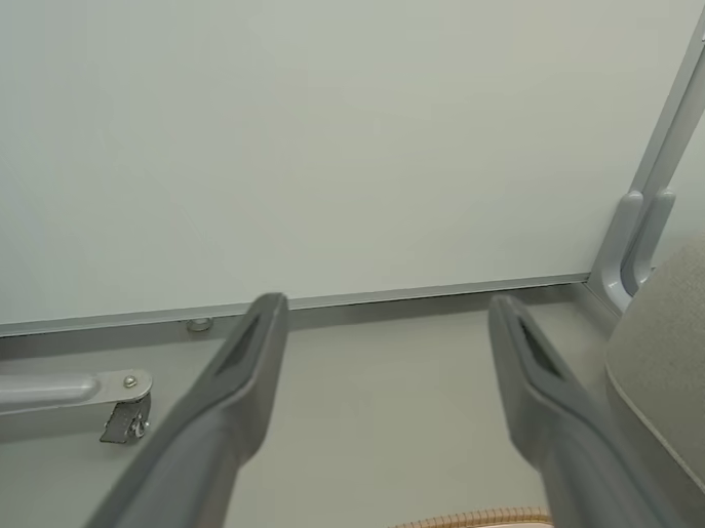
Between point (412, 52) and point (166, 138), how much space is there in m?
0.295

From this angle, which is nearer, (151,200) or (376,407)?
(151,200)

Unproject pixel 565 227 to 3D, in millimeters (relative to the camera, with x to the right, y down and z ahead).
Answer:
(345, -60, 785)

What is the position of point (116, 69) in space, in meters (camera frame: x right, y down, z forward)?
(-0.238, -0.197, 0.514)

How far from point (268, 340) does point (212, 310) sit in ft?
2.134

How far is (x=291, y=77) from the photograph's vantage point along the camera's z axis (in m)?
0.560

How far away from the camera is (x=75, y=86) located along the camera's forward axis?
1.684 feet

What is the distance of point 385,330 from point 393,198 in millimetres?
240

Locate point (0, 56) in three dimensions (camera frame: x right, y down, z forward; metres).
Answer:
(-0.336, -0.198, 0.483)

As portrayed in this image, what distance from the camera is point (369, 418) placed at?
66.2 centimetres

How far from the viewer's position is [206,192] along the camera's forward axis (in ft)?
2.004

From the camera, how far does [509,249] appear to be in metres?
0.784

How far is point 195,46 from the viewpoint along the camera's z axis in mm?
520

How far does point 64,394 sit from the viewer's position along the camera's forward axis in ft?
1.841

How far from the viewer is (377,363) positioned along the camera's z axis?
74.7cm

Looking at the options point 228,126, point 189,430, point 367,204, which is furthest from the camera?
point 367,204

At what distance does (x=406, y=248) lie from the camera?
2.402 ft

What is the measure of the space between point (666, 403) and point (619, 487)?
553 millimetres

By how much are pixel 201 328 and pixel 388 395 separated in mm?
311

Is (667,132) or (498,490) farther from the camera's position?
(667,132)

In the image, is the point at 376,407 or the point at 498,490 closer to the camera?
the point at 498,490

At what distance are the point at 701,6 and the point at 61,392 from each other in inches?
36.53

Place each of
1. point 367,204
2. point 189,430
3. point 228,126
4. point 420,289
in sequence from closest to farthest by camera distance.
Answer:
point 189,430
point 228,126
point 367,204
point 420,289
